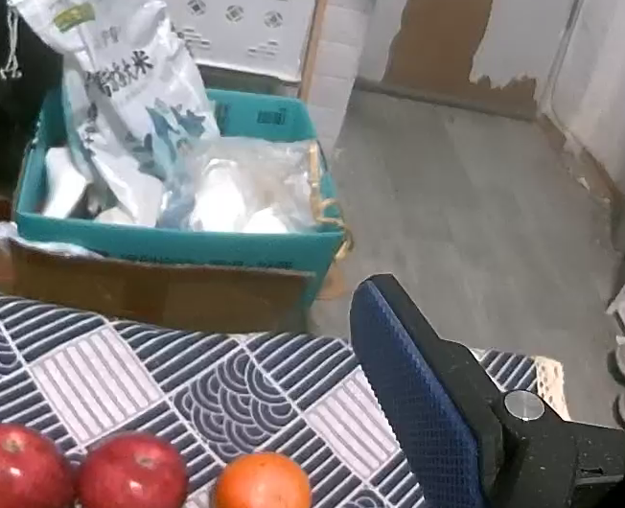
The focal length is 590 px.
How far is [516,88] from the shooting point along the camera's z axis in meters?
1.813

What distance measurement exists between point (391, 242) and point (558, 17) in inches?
39.18

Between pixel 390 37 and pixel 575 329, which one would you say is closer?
pixel 575 329

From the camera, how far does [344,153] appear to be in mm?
1477

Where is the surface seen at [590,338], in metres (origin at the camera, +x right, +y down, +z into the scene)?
(0.613, 0.208, 1.187)

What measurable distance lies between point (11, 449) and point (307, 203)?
0.394 metres

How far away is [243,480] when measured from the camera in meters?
0.360

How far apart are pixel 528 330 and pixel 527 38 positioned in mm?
980

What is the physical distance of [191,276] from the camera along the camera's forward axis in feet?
2.061

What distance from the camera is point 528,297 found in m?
1.241

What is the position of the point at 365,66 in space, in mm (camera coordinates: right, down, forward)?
(172, -540, 1697)

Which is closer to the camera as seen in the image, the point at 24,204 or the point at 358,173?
the point at 24,204

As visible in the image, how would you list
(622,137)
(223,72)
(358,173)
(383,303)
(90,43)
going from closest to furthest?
1. (383,303)
2. (90,43)
3. (223,72)
4. (358,173)
5. (622,137)

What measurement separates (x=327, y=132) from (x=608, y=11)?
101.5 centimetres

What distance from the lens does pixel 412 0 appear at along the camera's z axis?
157.8 centimetres

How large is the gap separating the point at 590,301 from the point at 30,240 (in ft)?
3.925

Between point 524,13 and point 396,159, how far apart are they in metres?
0.657

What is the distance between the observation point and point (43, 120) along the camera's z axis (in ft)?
2.087

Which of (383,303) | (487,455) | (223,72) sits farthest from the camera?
(223,72)

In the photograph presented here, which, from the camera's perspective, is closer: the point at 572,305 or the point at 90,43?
the point at 90,43

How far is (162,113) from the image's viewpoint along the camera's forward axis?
0.640 meters

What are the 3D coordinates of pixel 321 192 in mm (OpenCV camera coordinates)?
(9, -63, 612)

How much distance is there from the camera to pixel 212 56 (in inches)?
30.80
